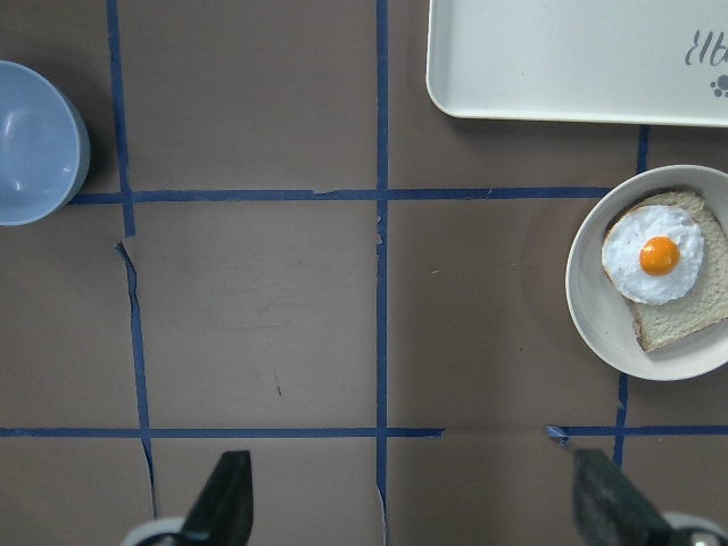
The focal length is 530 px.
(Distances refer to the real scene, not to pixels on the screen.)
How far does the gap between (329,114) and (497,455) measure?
1.230 feet

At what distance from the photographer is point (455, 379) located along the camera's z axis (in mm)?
522

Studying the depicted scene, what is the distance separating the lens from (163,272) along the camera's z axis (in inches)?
19.86

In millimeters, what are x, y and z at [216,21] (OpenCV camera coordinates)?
(-135, -223, 466)

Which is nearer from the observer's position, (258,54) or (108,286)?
(258,54)

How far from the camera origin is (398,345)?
51.6 cm

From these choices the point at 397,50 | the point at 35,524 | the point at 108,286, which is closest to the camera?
the point at 397,50

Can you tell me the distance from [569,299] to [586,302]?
1.15 inches

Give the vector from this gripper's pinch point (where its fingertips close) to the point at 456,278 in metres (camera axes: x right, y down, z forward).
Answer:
(0.072, -0.053, 0.344)

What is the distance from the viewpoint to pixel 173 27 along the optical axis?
467mm

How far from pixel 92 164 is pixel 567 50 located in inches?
17.47

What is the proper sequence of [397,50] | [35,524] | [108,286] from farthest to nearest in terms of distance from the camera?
[35,524] → [108,286] → [397,50]

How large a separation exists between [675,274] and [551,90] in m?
0.20

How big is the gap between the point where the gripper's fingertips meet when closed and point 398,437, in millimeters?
388

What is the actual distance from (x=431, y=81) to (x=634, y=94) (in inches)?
7.27

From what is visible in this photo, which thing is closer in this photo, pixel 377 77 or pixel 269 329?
pixel 377 77

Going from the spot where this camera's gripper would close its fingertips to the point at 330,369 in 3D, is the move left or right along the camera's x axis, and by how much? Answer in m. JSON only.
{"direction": "left", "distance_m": 0.050}

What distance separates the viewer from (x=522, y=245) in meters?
0.50

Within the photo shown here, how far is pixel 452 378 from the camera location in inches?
20.55

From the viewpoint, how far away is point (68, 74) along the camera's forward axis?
1.554 ft

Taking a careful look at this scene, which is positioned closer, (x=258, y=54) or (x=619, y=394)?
(x=258, y=54)

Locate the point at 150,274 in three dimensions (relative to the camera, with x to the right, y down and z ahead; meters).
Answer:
(-0.209, 0.003, 0.505)

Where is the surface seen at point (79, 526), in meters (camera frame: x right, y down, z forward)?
(-0.306, 0.268, 0.552)

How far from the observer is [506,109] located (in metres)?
0.48

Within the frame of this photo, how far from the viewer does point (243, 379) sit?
1.715 feet

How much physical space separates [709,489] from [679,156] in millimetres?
343

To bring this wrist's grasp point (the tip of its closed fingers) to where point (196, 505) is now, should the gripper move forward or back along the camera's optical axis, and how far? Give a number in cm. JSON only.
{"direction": "back", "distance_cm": 4.4}
